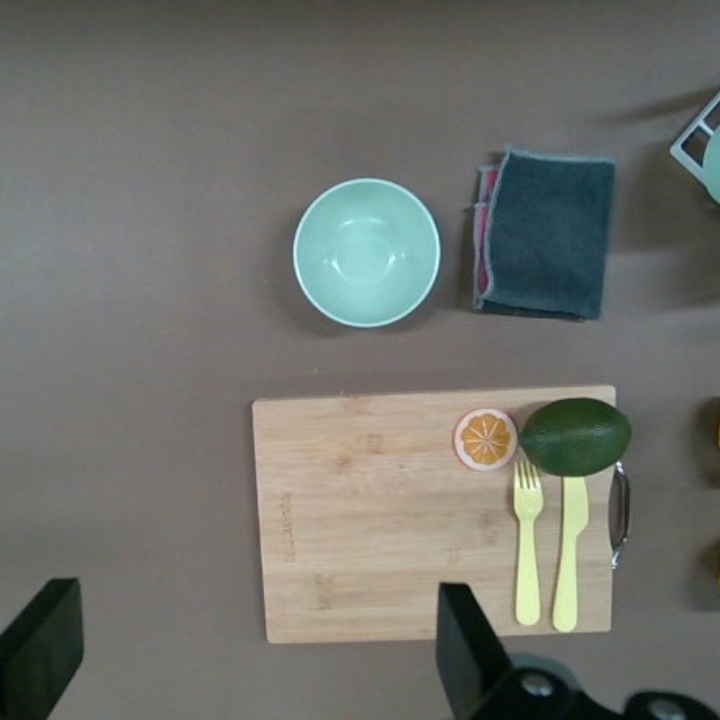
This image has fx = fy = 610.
**Question:** How wide does the orange slice measure?
(a) 0.7 in
(b) 1.1 in
(c) 2.2 in
(d) 1.5 in
**Answer:** (c)

**Question:** Measure the orange slice at x=486, y=430 to the cutting board at x=375, y=516, straight line.
(a) 5.1 in
(b) 2.9 in
**Answer:** (a)

